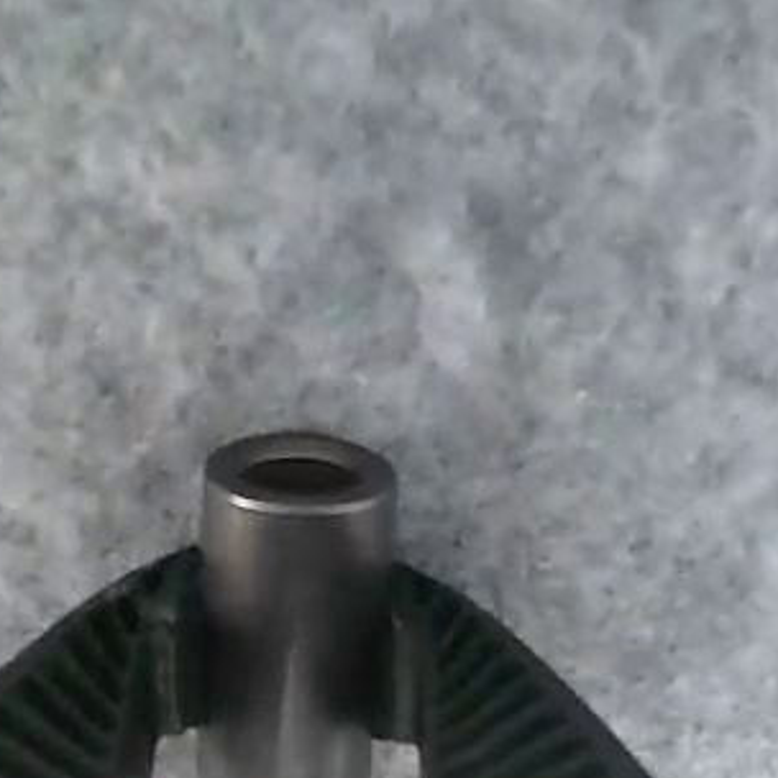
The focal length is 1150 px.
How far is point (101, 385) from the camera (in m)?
0.114
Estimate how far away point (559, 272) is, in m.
0.111
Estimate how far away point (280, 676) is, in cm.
10.8
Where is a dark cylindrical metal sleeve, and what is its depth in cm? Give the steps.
Location: (298, 515)
Edge pixels: (209, 626), (381, 628)
Apparent span = √((381 − 209)² + (628 − 626)²) = 172 px
True span ≈ 1.6 cm
Distance from the camera = focal length × true span ÷ apparent span = 1150 × 1.6 ÷ 172 = 10.7 cm
